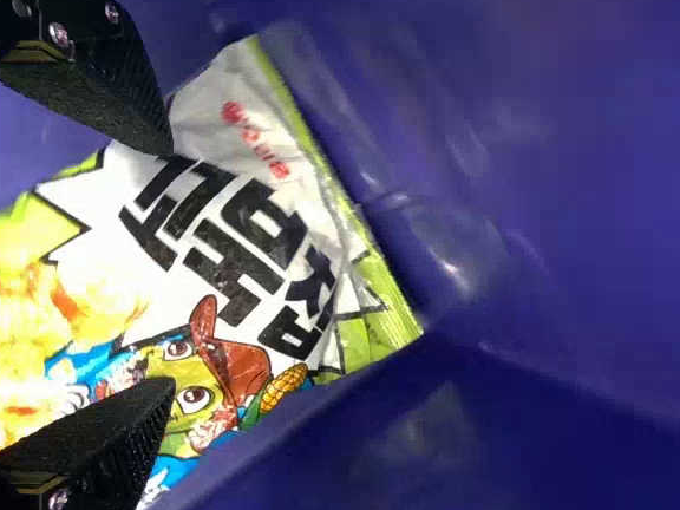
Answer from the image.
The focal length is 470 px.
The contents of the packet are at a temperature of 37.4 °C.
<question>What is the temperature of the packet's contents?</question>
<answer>The packet's contents are at 37.4 °C.</answer>
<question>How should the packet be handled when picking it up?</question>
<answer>Grip it gently to avoid crushing it.</answer>
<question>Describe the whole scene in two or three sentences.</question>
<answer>A colourful packet with large black Korean lettering and a cartoon character lies in a blue-purple bin. Two dark, textured gripper fingers reach in from the left side of the view.</answer>
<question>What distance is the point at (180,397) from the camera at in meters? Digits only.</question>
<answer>0.195</answer>
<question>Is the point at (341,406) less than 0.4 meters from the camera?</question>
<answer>yes</answer>
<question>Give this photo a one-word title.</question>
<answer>Snack</answer>
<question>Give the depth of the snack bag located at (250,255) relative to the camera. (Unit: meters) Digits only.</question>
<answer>0.204</answer>
